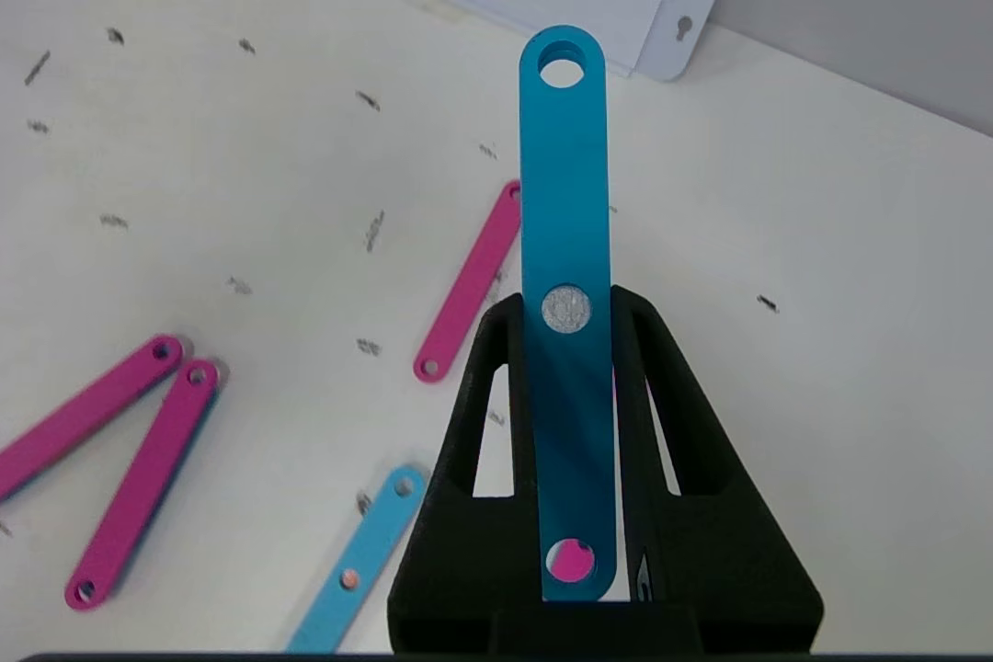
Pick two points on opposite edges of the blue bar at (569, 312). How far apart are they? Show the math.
Real size ≈ 1.8 cm
Opposite edges: (524, 314), (609, 312)
Size in pixels = √((609 - 524)² + (314 - 312)²) = 85 px
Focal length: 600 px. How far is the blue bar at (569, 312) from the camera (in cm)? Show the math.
Distance from the camera = focal length × real size / size in pixels = 600 × 1.8 / 85 = 12.7 cm
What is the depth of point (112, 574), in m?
0.29
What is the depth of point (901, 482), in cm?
31.0
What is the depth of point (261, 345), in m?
0.33
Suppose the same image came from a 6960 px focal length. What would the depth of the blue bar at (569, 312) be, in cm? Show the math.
Distance from the camera = focal length × real size / size in pixels = 6960 × 1.8 / 85 = 147.4 cm
